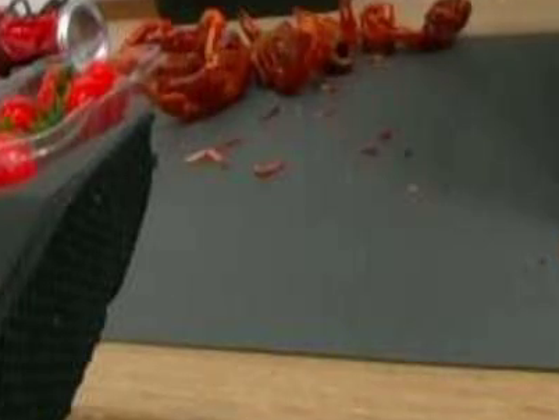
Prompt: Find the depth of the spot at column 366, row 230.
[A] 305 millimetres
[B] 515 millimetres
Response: A

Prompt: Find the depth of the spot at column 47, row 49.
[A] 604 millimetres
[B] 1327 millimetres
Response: A

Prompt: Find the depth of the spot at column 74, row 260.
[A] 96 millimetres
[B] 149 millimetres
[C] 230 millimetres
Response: A

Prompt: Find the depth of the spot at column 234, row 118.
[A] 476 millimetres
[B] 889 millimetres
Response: A

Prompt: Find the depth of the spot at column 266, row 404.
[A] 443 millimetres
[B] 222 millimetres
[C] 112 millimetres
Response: B

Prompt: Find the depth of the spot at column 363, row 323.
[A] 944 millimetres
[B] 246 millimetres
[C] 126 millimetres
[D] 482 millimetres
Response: B

